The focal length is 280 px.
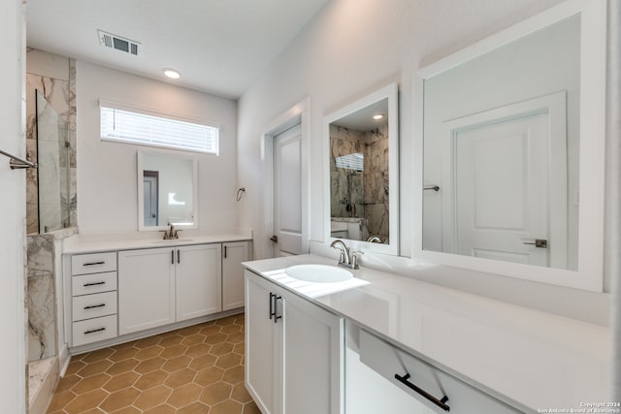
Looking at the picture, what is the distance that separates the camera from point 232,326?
285cm

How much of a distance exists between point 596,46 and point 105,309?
3.39 metres

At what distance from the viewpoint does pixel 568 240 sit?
3.14ft

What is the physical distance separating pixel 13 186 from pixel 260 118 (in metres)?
2.27

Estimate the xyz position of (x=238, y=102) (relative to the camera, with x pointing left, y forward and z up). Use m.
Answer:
(0.93, 3.57, 1.35)

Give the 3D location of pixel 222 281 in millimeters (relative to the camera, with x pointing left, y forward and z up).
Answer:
(953, 3002, -811)

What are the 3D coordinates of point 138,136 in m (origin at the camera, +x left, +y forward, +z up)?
(1.86, 2.98, 0.76)

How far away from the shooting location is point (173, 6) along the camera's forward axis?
202 centimetres

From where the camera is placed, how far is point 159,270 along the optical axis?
265cm

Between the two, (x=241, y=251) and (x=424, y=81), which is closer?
(x=424, y=81)

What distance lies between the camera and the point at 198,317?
2.88 meters

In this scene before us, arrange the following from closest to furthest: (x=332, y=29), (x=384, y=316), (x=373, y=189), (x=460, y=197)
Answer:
(x=384, y=316)
(x=460, y=197)
(x=373, y=189)
(x=332, y=29)

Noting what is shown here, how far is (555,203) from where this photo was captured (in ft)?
3.23

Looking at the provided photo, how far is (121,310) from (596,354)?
3041 mm

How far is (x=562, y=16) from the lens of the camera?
948mm

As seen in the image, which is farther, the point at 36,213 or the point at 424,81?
the point at 36,213

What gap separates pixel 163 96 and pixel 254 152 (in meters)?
1.20

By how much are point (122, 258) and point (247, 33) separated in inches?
88.2

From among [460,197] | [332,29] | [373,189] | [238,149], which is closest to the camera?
[460,197]

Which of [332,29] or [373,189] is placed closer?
[373,189]

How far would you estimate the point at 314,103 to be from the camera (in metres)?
2.13

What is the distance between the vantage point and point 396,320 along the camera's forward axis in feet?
3.07

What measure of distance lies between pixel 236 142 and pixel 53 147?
1.78 m
